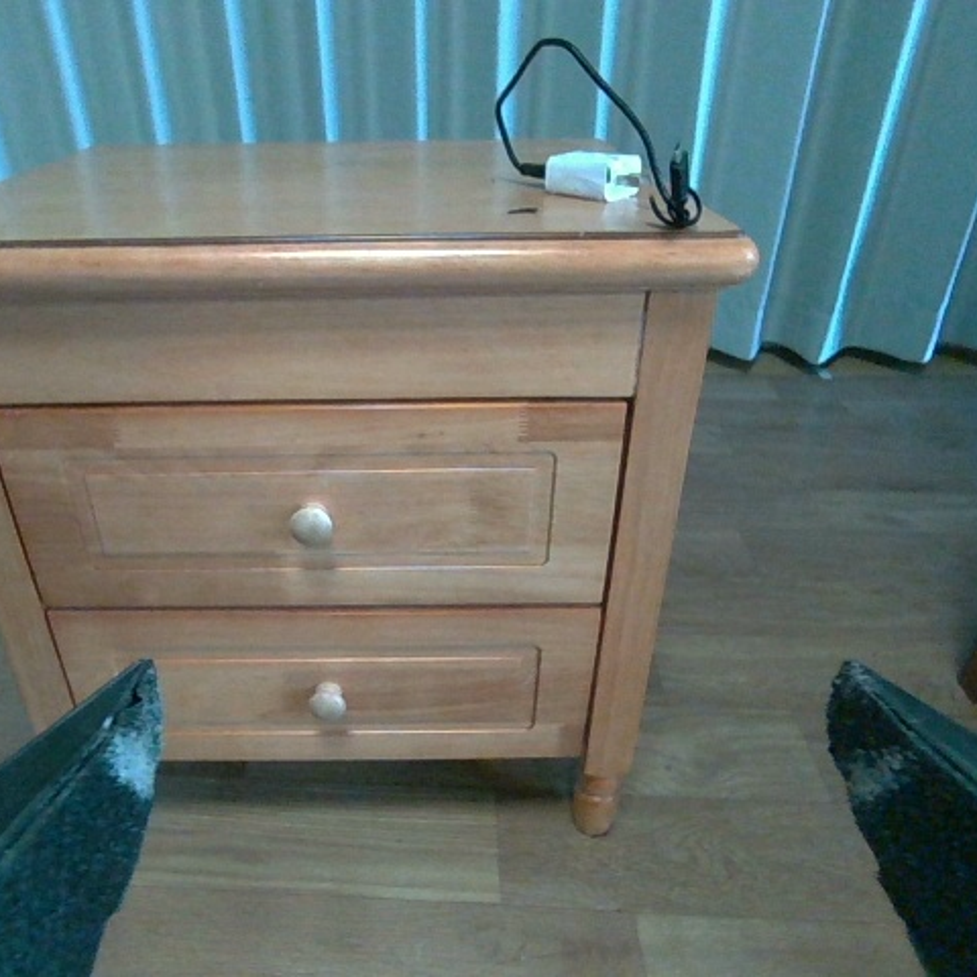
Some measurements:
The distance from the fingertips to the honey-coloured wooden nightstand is 37.5 centimeters.
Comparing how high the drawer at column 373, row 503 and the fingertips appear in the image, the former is higher.
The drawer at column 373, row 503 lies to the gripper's left.
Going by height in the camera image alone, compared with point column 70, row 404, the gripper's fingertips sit lower.
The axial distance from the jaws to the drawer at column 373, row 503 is 34.7 centimeters.
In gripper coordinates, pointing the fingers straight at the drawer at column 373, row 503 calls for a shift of 3.3 centimeters to the left and 17.9 centimeters down.
